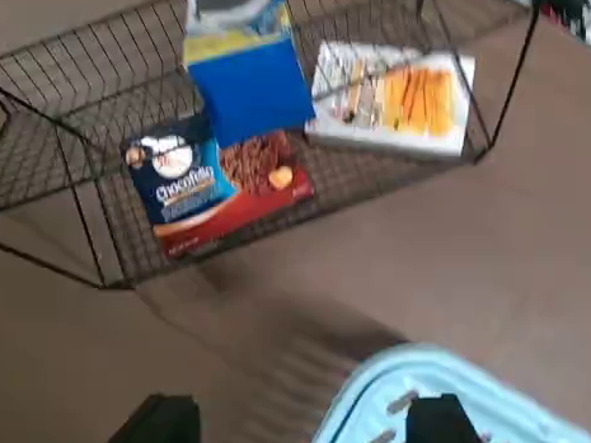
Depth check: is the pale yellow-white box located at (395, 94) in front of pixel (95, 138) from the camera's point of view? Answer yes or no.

Yes.

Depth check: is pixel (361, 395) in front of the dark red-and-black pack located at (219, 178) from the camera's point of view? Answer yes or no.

Yes.

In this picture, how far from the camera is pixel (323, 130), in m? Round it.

0.50 metres.

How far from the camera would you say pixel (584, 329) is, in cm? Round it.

48 centimetres.

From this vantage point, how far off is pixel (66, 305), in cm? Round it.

55 centimetres.

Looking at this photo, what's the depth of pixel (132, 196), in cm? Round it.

56 centimetres.

